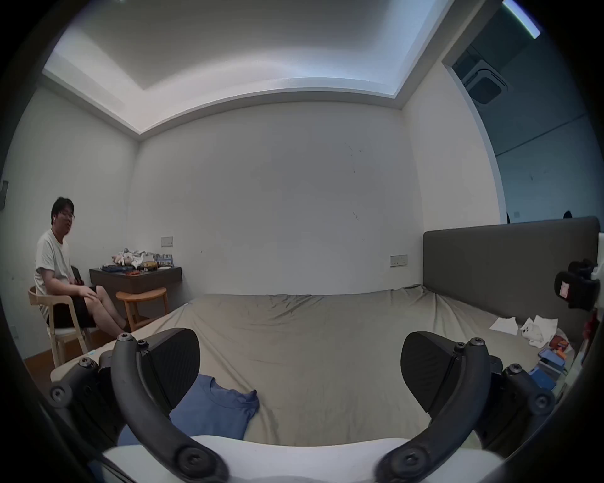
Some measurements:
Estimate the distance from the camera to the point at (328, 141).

around 4.8 ft

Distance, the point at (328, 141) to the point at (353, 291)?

around 4.5 ft

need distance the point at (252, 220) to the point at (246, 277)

around 1.6 ft

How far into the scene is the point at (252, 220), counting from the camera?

around 4.8 ft

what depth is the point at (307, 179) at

around 4.8 ft

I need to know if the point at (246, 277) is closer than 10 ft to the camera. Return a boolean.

true

